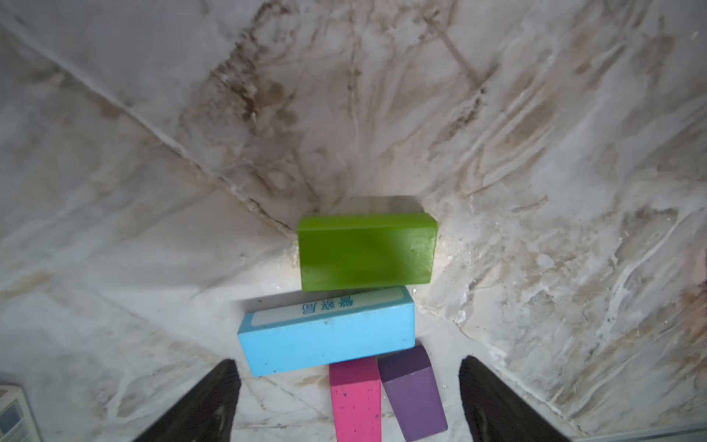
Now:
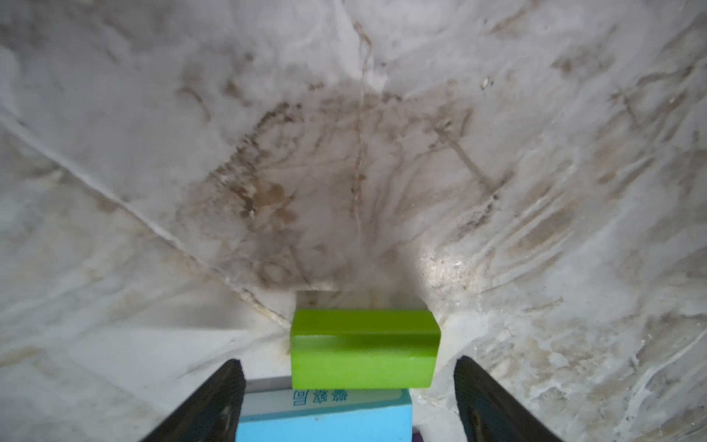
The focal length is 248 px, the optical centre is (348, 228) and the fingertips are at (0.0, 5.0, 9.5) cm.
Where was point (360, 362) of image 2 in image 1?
[364, 258]
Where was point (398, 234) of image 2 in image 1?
[394, 133]
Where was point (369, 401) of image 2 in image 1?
[374, 303]
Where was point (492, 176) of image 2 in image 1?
[478, 69]
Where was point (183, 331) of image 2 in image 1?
[192, 248]
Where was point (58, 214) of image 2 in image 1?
[62, 122]
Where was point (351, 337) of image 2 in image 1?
[356, 232]
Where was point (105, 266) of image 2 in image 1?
[112, 178]
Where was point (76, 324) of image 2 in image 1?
[86, 245]
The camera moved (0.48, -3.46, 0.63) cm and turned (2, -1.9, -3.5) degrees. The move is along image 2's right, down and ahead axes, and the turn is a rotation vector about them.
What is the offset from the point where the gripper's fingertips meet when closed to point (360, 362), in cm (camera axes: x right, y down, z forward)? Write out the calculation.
In image 1: (364, 258)
Lens distortion: small
With the camera's turn undone = (364, 258) rotated by (-2, 1.9, 3.5) degrees = (370, 268)
Shift in y = 268 - 362 = -94 px
Pixels from centre = 268 - 228 = 40 px
Depth = (focal length * move down - pixels from centre * move ahead) / shift = (248 * (-3.46) - 40 * 0.63) / (-94) = (-858.08 - 25.2) / (-94) = -883.28 / (-94) = 9.4 cm
Right of the camera: about 0.4 cm
Down from the camera: about 4.7 cm
Offset = (right, down, depth) - fingertips = (0.4, 4.7, 9.4) - (0.0, 5.0, 9.5) = (0.4, -0.3, -0.1) cm
If I closed now, would that point be between the fingertips? yes
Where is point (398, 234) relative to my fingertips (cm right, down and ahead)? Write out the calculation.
In image 1: (394, 133)
Lens distortion: small, but non-square pixels can throw off triangulation
Depth by eye: about 9.9 cm
Right of the camera = (x - centre x) * depth / focal length = (398 - 348) * 9.9 / 248 = 2.0 cm
Down from the camera = (y - centre y) * depth / focal length = (234 - 228) * 9.9 / 248 = 0.2 cm
Offset = (right, down, depth) - fingertips = (2.0, 0.2, 9.9) - (0.0, 5.0, 9.5) = (2.0, -4.8, 0.4) cm
If I closed now, would that point be between the fingertips? no
